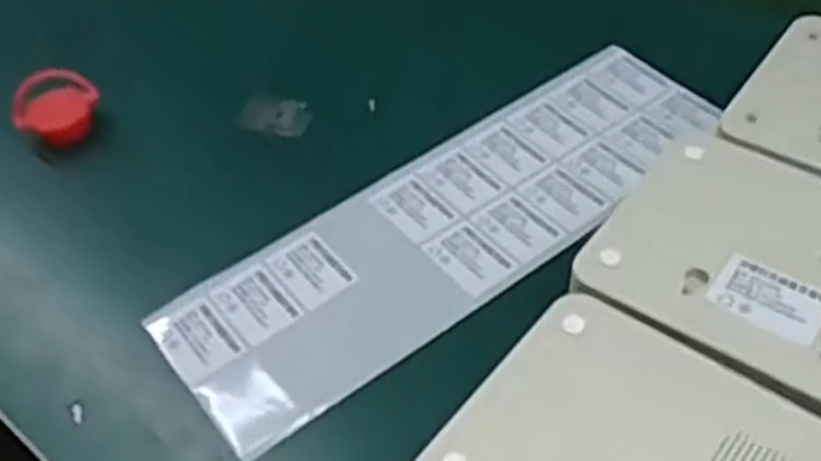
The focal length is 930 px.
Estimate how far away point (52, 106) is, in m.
0.503
